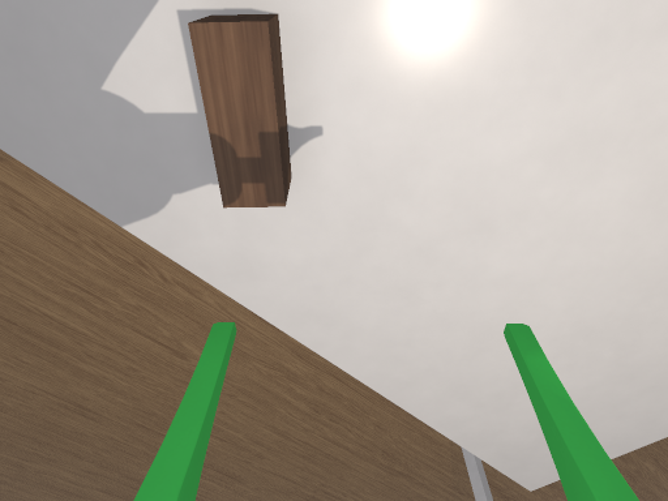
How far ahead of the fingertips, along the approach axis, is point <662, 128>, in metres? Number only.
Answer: 0.244
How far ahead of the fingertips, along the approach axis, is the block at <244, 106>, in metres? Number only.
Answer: 0.185
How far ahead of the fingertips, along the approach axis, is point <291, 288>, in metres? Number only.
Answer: 0.233
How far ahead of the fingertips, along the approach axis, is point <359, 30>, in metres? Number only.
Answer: 0.244
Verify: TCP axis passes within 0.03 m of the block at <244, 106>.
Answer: Nope
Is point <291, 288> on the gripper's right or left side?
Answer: left
